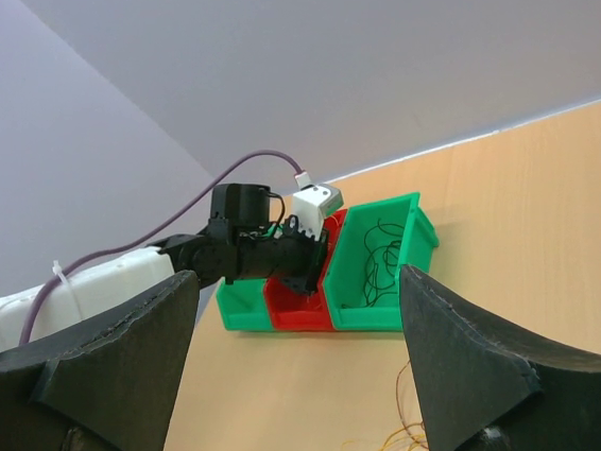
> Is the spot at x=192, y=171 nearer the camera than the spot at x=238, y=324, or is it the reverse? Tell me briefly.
The spot at x=238, y=324.
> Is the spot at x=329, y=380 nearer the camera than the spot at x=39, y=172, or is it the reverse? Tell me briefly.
The spot at x=329, y=380.
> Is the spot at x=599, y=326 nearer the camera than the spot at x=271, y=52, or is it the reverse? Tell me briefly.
The spot at x=599, y=326.
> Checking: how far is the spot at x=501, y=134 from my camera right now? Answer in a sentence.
It's 0.660 m away.
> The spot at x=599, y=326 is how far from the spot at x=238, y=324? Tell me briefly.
Just about 0.504 m.
